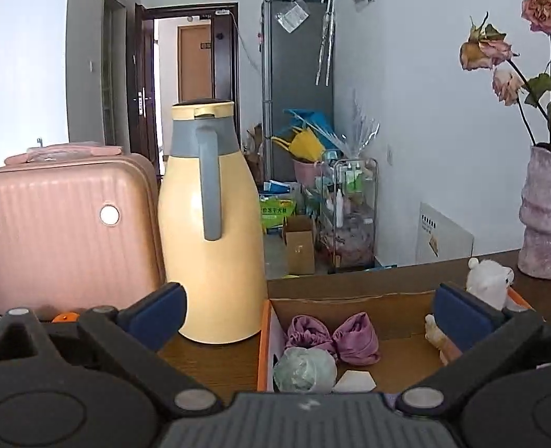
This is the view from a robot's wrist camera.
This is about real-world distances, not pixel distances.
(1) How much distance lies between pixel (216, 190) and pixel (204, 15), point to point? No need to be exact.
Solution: The direct distance between pixel (216, 190) and pixel (204, 15) works out to 4.6 metres.
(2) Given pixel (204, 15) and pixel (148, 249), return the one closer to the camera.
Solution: Comparing pixel (204, 15) with pixel (148, 249), the nearer to the camera is pixel (148, 249).
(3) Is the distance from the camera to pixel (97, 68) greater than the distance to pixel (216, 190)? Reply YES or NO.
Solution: YES.
